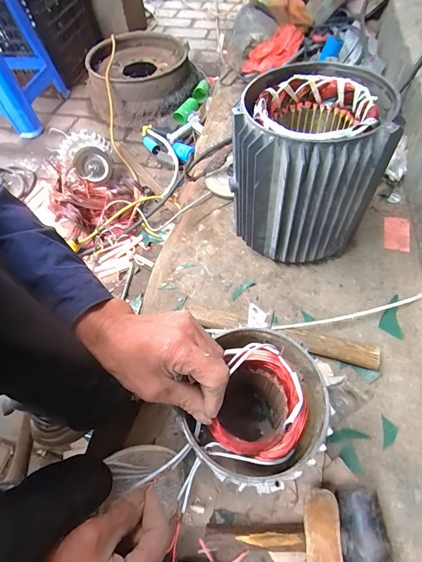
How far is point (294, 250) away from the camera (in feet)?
1.886

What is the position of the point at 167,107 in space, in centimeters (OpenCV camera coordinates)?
(-17.4, -70.3, 123.1)

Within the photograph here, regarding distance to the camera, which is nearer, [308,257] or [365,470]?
[365,470]

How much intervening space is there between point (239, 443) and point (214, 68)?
6.108 ft

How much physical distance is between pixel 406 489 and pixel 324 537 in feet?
0.463

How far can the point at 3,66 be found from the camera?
110.7cm

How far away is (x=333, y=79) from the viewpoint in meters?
0.496

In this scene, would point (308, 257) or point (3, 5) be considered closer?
point (308, 257)

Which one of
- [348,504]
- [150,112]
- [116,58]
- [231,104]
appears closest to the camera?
[348,504]

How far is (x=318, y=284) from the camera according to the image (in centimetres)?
58.9

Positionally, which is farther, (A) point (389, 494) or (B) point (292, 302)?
(B) point (292, 302)

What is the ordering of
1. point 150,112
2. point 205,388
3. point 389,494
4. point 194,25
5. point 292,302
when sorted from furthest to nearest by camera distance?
point 194,25 → point 150,112 → point 292,302 → point 389,494 → point 205,388

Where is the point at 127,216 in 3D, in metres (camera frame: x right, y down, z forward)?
(-0.244, -0.188, 0.893)

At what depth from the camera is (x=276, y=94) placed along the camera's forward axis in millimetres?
515

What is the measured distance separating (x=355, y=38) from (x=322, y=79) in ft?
2.168

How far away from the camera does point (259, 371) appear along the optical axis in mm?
376

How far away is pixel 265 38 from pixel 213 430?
126.8cm

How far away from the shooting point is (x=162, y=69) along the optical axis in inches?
51.15

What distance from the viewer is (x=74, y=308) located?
11.42 inches

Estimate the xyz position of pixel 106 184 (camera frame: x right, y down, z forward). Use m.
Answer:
(-0.335, -0.307, 0.973)

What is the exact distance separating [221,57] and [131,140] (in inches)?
32.66

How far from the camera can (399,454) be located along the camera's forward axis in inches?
17.06

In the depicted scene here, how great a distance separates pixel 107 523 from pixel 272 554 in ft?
0.799
